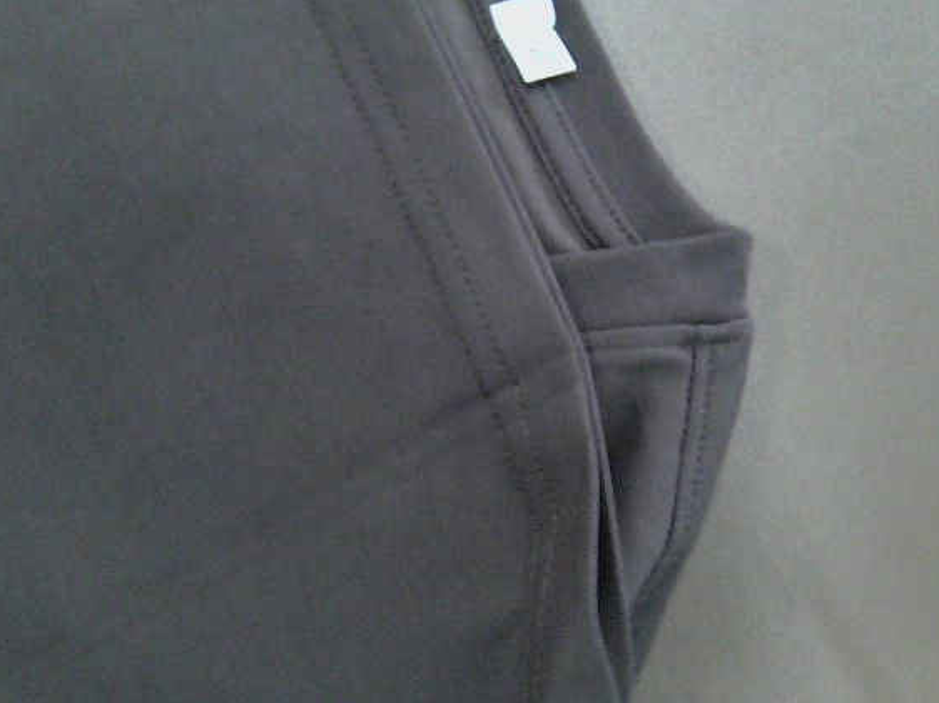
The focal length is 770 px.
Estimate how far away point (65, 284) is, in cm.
15.8
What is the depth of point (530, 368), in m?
0.153
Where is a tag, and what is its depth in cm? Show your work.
Position in the image: (533, 37)
Edge pixels: (507, 48), (554, 31)
Span in the image = √((554 - 507)² + (48 - 31)²) = 50 px
True span ≈ 1.1 cm
Distance from the camera = focal length × true span / span in the image = 770 × 1.1 / 50 = 16.9 cm
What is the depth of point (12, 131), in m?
0.161
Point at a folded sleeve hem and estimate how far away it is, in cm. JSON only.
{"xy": [660, 403], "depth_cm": 15.4}
